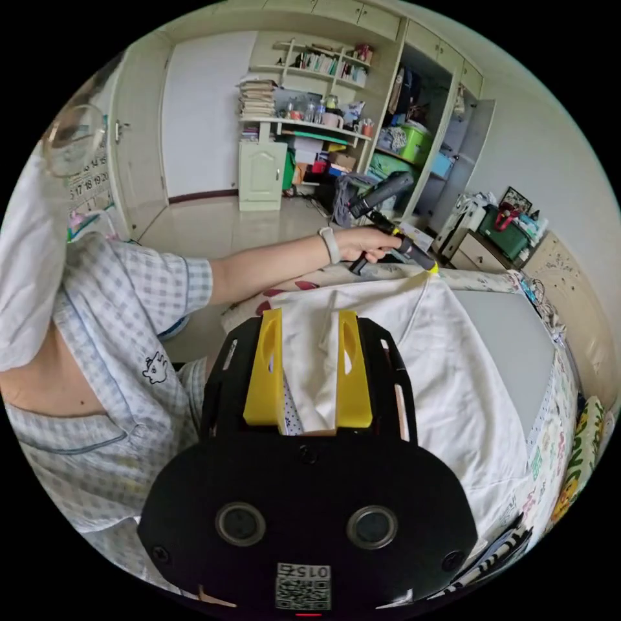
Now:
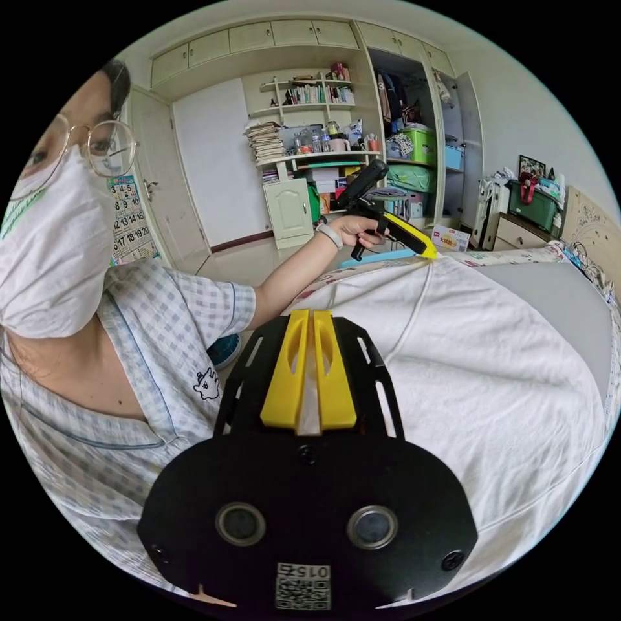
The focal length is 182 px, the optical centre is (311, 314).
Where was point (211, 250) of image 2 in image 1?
[169, 200]
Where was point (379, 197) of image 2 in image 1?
[356, 182]
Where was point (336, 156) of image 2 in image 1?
[325, 131]
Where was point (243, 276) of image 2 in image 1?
[199, 237]
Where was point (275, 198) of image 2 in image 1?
[249, 157]
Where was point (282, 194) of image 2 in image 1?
[257, 155]
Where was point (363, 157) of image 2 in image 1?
[353, 139]
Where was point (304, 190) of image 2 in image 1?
[282, 156]
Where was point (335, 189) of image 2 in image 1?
[313, 162]
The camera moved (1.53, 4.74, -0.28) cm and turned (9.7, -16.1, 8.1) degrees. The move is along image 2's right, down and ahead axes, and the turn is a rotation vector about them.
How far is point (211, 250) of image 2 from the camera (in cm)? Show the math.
In image 1: (169, 200)
Lens distortion: too large to triangulate
Estimated depth ≈ 244.3 cm
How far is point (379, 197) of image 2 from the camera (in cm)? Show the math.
In image 1: (356, 182)
Lens distortion: too large to triangulate
Estimated depth ≈ 135.0 cm
